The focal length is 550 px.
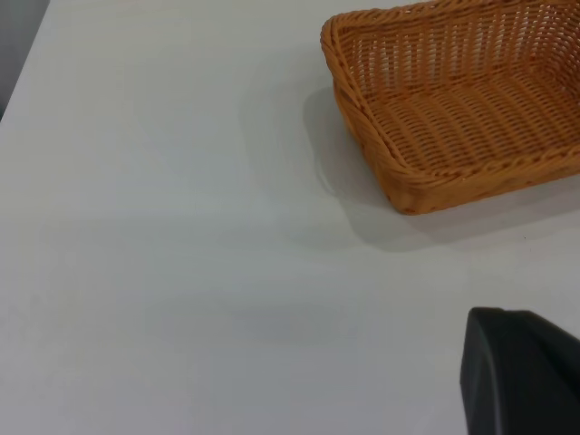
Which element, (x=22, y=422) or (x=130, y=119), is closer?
(x=22, y=422)

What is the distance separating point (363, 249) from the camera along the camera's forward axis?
451mm

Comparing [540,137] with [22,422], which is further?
[540,137]

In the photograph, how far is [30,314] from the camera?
40.7 centimetres

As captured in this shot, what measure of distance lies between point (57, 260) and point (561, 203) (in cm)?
41.9

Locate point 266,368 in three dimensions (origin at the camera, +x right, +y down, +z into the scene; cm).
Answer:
(-2.1, 10.2, 39.3)

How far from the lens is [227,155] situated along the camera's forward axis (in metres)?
0.499

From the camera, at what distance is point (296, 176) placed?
490mm

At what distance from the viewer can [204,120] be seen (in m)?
0.520

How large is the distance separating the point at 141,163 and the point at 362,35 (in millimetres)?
225

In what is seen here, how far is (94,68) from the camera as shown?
551 millimetres

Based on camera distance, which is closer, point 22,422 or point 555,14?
point 22,422

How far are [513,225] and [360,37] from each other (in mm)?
211

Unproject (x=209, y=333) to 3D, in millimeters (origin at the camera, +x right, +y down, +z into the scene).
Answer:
(-63, 80, 405)

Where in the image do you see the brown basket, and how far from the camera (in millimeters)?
[462,101], 546 millimeters

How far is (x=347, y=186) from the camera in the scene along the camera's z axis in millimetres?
485

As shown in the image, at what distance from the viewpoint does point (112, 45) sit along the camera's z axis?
57.0 cm

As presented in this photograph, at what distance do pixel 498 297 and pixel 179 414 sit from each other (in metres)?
0.253
